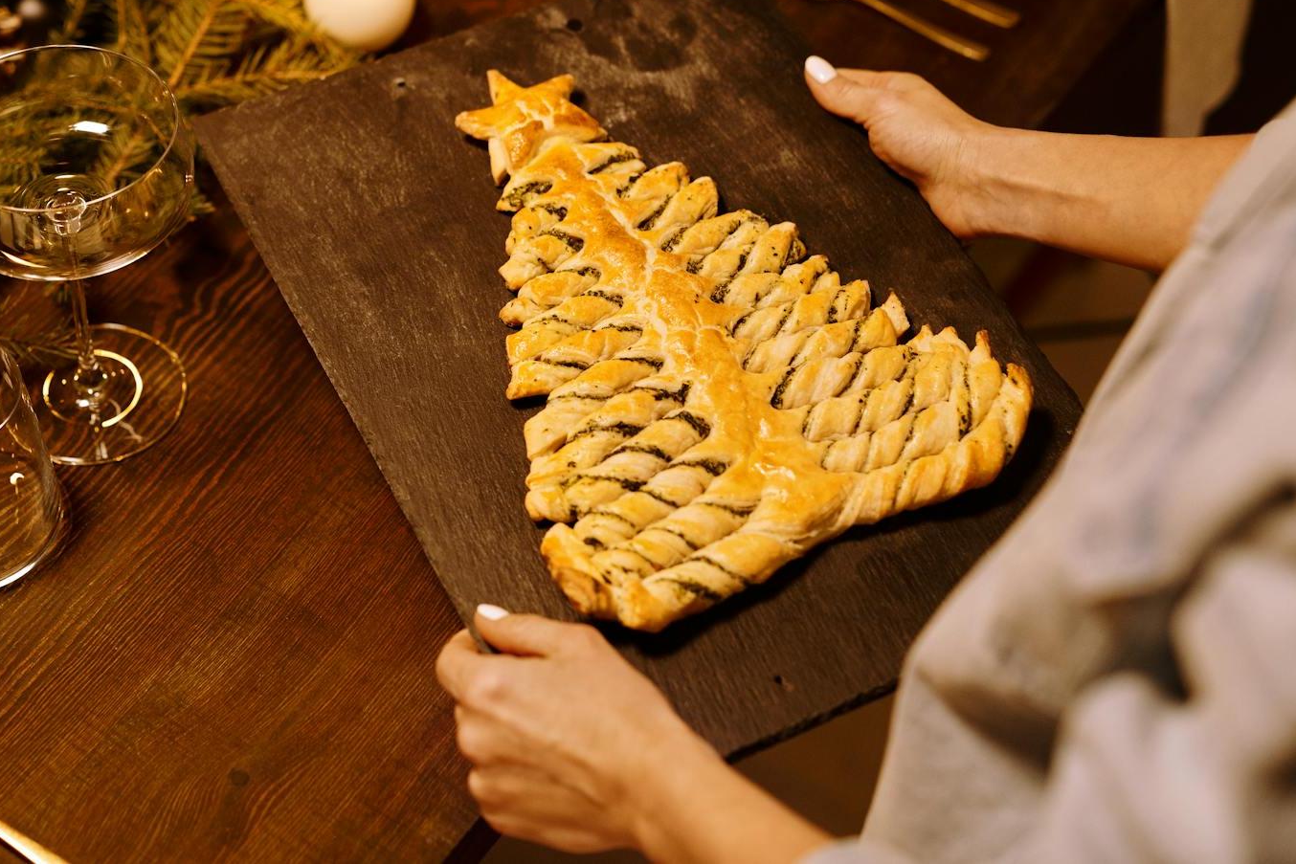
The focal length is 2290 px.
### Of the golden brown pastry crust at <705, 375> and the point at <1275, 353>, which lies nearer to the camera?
The point at <1275, 353>, it seems.

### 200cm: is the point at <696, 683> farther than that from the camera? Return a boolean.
false

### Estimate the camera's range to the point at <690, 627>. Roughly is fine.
Roughly 93cm.

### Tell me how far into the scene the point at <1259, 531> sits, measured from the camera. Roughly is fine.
Around 71cm.

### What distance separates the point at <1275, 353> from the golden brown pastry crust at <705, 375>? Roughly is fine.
About 30cm.

